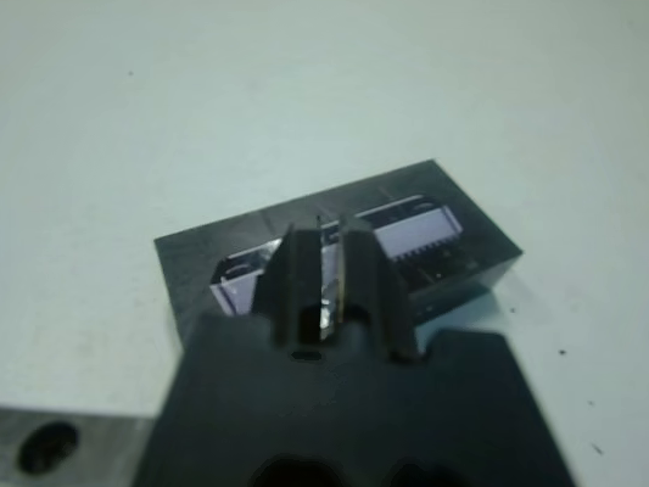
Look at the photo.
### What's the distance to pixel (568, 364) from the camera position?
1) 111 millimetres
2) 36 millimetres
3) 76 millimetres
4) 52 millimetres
1

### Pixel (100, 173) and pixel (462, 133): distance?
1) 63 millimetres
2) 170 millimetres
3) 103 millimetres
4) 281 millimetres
2

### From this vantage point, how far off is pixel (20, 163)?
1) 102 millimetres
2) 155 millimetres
2

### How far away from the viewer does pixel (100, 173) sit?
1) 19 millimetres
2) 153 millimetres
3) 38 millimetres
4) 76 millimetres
2

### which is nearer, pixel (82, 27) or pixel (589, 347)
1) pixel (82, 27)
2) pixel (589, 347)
2

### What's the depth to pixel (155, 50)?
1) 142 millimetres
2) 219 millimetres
2

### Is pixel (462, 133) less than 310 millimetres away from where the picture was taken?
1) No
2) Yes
2

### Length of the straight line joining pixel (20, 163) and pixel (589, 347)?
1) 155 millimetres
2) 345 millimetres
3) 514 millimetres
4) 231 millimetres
4

